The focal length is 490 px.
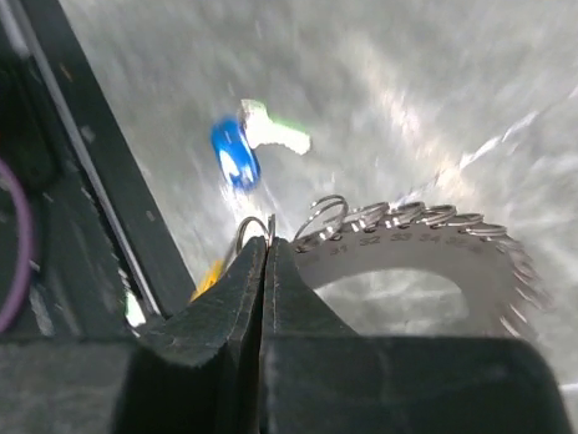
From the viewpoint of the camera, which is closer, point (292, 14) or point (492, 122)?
point (492, 122)

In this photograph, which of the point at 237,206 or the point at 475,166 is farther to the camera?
the point at 237,206

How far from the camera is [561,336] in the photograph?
0.24 meters

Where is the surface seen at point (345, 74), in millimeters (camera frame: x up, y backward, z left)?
(87, -293, -34)

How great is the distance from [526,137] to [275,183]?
0.14m

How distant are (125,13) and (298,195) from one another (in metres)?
0.20

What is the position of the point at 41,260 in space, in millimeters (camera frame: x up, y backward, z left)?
(-29, -334, 169)

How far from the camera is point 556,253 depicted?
0.801 ft

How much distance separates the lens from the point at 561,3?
0.26 meters

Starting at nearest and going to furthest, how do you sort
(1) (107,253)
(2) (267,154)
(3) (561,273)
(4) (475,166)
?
1. (3) (561,273)
2. (4) (475,166)
3. (2) (267,154)
4. (1) (107,253)

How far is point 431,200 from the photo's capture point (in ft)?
0.87

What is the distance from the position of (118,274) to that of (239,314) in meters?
0.25

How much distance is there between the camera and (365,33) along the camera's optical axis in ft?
0.96

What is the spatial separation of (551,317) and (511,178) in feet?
0.23

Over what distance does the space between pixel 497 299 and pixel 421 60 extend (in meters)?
0.14

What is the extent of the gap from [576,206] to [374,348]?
0.827 feet

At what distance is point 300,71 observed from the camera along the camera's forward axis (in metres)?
0.30

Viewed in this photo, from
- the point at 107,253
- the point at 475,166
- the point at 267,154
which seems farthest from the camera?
the point at 107,253

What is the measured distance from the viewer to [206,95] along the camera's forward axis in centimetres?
32.1

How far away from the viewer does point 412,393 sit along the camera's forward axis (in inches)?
1.27

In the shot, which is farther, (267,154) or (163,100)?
(163,100)

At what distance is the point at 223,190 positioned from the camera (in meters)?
0.30

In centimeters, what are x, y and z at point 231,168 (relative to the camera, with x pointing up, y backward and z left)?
(3.0, -30.3, 3.6)
